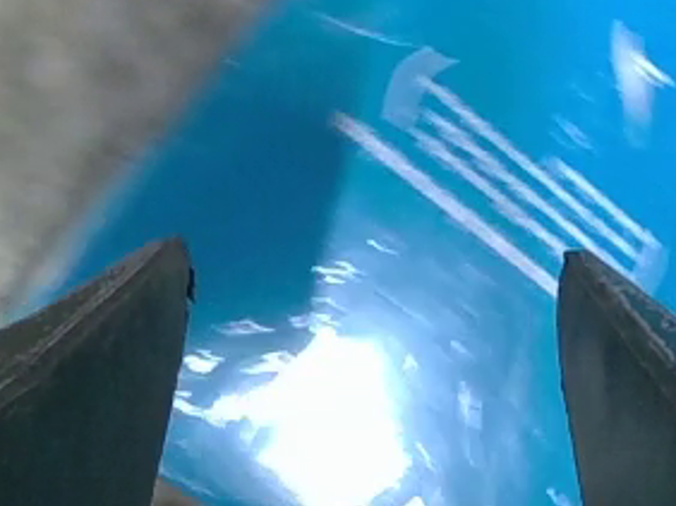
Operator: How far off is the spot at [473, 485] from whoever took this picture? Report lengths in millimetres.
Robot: 233 mm
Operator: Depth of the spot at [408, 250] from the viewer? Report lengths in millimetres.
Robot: 219 mm
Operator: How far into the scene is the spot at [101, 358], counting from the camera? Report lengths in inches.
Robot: 4.5 in
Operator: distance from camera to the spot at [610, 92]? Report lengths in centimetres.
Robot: 22.8 cm
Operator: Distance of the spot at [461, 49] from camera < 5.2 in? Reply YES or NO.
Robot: NO
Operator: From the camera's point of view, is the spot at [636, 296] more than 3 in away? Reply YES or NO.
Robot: YES
